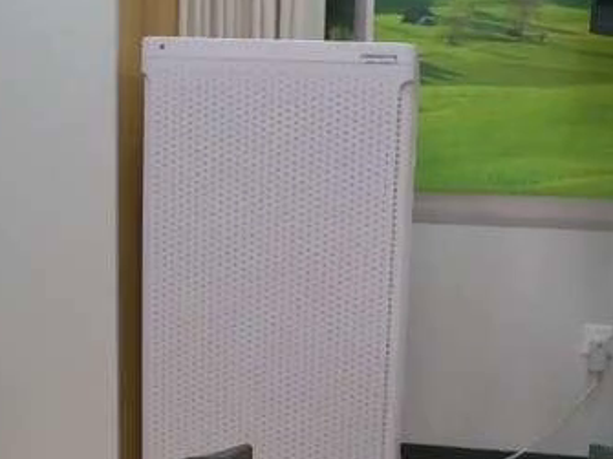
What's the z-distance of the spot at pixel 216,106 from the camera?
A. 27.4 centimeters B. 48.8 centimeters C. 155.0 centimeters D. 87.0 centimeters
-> C. 155.0 centimeters
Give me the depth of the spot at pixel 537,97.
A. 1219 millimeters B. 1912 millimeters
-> B. 1912 millimeters
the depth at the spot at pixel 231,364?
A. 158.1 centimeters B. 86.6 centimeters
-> A. 158.1 centimeters
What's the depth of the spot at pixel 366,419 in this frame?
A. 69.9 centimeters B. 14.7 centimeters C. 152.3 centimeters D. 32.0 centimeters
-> C. 152.3 centimeters
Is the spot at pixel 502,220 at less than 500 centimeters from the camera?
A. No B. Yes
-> B. Yes
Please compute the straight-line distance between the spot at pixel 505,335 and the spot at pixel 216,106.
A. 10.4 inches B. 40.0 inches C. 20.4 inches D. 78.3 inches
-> B. 40.0 inches
